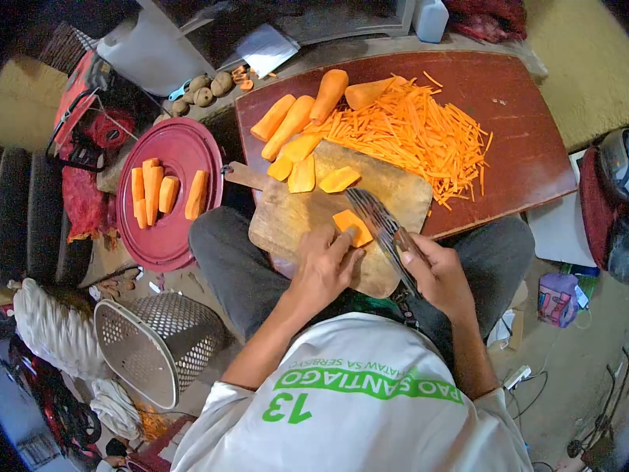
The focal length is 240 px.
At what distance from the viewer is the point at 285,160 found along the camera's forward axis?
43.3cm

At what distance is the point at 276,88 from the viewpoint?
464 mm

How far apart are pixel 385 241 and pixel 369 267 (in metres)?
0.05

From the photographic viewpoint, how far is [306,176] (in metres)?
0.42

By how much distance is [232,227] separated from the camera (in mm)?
464

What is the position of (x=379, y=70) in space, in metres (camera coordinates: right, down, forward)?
(0.148, -0.399, 0.461)

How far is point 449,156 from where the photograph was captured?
15.14 inches

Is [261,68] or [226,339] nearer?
[261,68]

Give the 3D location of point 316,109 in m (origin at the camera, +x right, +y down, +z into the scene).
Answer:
(0.001, -0.243, 0.418)

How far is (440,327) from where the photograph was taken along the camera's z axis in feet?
1.30

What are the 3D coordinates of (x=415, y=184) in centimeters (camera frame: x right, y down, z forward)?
(17.9, -9.3, 39.8)

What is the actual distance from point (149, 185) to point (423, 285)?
0.68 meters

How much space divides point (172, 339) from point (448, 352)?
735 mm

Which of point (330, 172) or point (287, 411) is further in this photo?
point (330, 172)

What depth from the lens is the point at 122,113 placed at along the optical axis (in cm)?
58.9

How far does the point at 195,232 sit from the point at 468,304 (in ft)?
1.68

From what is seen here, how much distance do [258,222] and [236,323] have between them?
20.5 centimetres

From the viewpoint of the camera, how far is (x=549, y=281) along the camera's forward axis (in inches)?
27.16

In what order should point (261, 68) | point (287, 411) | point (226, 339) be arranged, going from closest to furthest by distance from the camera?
1. point (287, 411)
2. point (261, 68)
3. point (226, 339)

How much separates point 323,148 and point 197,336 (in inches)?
28.63

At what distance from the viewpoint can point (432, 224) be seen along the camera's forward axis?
0.42m

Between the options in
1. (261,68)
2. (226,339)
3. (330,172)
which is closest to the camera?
(330,172)
